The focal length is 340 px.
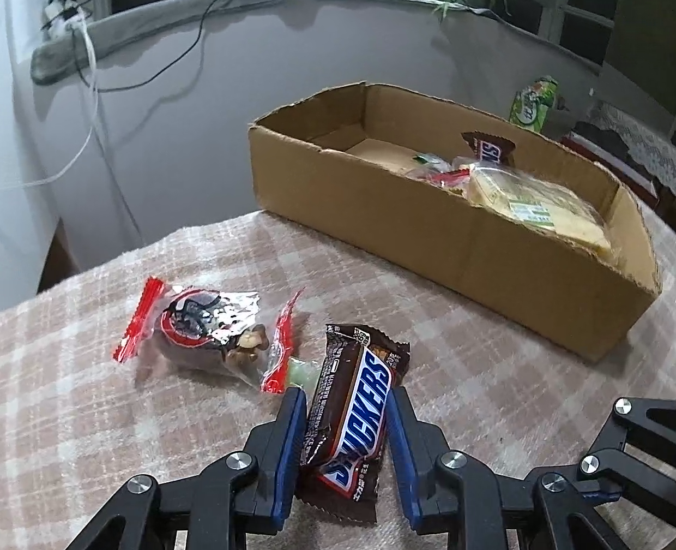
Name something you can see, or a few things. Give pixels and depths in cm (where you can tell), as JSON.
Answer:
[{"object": "small green candy", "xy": [301, 371], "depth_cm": 13.0}, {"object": "cardboard box", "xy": [461, 232], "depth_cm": 15.1}, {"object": "clear red-ended nut packet", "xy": [205, 324]}, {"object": "green packet", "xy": [535, 101], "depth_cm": 70.1}]

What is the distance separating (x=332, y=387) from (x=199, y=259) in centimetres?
12.3

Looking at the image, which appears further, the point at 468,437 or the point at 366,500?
the point at 468,437

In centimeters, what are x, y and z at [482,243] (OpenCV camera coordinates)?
(6.8, -1.6, 14.8)

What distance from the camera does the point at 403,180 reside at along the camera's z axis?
0.490 ft

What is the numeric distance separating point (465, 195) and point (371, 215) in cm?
6.7

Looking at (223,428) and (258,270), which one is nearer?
(223,428)

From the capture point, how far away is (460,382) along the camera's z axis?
0.473ft

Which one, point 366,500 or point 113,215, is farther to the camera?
point 113,215

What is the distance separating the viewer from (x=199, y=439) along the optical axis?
12.0cm

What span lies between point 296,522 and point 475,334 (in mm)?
126

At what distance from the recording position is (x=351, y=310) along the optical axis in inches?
6.76

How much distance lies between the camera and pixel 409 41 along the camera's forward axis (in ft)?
1.807

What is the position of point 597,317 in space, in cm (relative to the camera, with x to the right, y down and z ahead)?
(13.2, 1.8, 13.2)

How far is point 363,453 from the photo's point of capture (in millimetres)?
101

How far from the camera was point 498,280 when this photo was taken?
0.157 m

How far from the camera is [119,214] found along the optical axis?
536mm

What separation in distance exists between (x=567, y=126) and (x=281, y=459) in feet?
3.538
